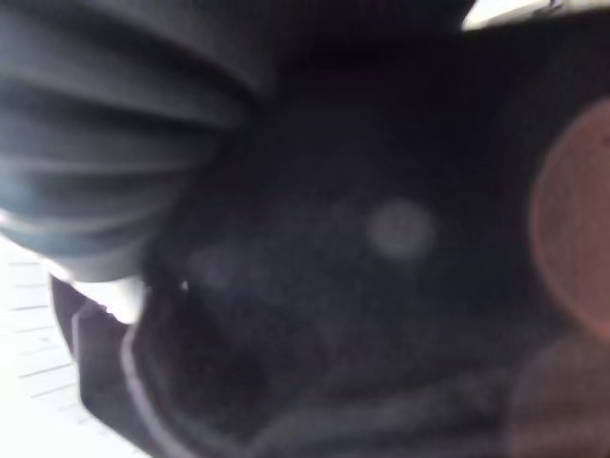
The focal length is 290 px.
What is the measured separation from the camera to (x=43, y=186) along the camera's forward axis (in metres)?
0.05

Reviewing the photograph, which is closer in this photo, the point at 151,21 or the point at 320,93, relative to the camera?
the point at 151,21

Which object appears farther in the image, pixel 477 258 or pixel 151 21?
pixel 477 258

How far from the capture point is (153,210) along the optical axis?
0.07 metres

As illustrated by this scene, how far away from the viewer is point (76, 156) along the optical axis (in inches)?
1.85

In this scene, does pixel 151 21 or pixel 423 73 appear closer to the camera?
pixel 151 21

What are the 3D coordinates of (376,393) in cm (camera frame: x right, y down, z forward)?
(2.0, 3.8, 7.1)

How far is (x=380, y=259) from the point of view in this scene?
6.3 cm

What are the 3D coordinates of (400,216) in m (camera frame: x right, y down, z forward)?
(0.022, -0.005, 0.062)

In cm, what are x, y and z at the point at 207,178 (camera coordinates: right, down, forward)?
(-2.1, -1.4, 6.9)

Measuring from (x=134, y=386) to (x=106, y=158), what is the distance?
59 millimetres

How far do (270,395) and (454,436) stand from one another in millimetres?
43

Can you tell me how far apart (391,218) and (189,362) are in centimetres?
5.9

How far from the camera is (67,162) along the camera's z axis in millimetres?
47

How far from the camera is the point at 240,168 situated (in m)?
0.07

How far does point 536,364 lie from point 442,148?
4.8 cm

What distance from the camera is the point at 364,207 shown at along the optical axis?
0.06 metres

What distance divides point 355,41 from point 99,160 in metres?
0.06

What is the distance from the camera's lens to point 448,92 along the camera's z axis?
0.06m

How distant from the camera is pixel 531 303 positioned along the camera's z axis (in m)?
0.06

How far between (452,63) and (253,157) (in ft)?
0.15
